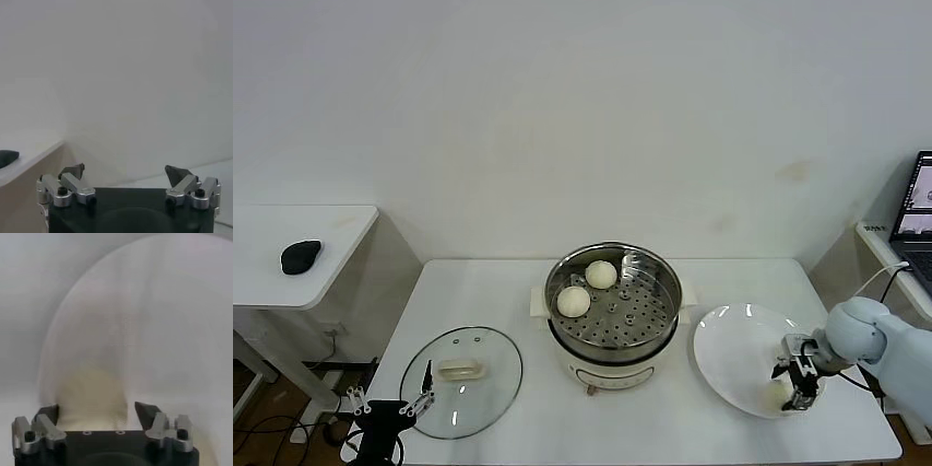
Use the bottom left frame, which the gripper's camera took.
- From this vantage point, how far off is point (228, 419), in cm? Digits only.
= 28.3
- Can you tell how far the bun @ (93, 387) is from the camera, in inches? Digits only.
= 9.6
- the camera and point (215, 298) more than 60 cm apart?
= no
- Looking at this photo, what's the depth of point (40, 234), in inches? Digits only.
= 9.5
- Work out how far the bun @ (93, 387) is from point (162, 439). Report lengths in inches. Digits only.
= 4.1
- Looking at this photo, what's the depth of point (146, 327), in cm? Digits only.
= 26.0
